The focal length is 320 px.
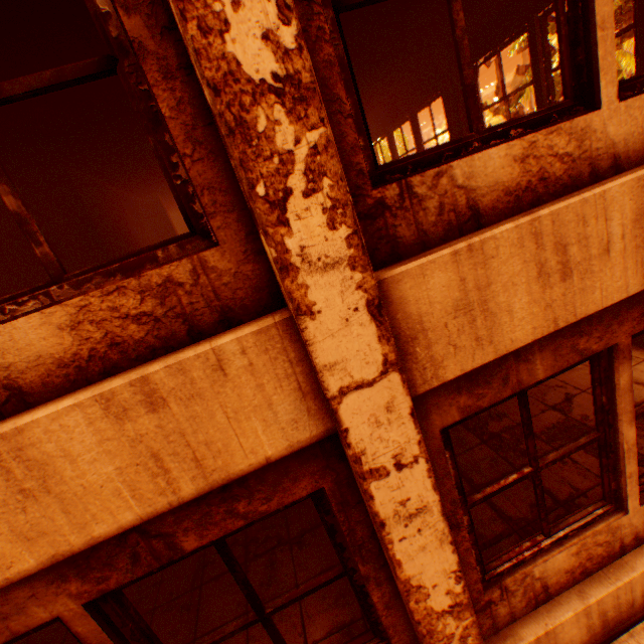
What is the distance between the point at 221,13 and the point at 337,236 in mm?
841

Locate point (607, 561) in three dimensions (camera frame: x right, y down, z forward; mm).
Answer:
(2398, 2018, 2707)

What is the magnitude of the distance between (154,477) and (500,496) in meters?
3.63

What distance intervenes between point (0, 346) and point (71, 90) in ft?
13.0

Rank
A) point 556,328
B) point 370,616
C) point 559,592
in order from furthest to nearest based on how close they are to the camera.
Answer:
point 559,592 > point 370,616 > point 556,328

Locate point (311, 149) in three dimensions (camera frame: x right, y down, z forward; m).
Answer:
(-0.04, -0.67, 1.25)

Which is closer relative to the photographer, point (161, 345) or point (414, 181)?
point (161, 345)

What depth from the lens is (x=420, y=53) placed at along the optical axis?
249 inches

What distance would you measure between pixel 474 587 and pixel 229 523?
76.2 inches

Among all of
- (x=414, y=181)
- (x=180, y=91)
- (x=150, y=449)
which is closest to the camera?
(x=180, y=91)

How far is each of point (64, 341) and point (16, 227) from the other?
613 cm

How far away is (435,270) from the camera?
157 cm

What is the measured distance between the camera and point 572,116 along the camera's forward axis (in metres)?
1.77

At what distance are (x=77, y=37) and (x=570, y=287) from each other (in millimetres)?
4575

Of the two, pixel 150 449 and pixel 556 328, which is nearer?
pixel 150 449

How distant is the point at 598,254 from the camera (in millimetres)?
1785

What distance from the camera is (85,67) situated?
126 centimetres

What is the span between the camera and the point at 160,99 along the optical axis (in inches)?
50.0

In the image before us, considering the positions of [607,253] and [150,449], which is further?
[607,253]

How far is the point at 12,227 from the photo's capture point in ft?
18.2

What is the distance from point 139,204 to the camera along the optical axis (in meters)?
9.26

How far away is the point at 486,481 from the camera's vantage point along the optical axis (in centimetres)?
376

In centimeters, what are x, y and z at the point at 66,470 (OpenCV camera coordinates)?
(-109, 64, 138)
